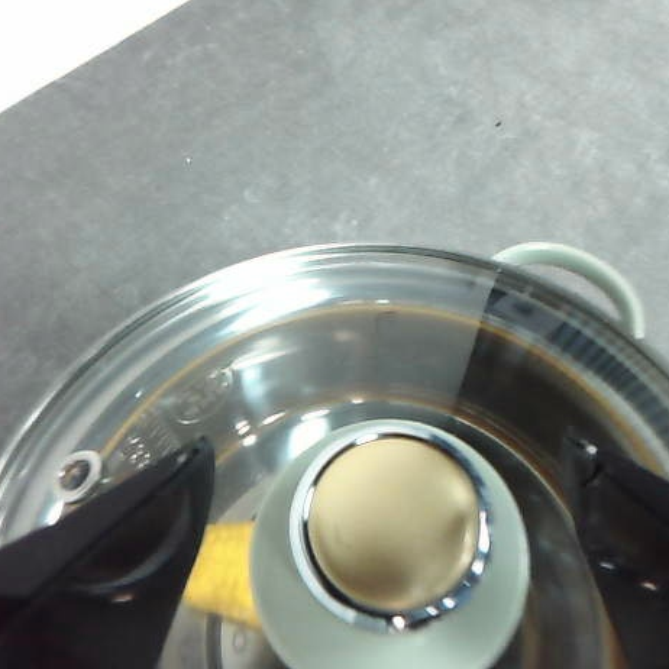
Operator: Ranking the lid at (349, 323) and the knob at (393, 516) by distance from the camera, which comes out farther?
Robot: the lid
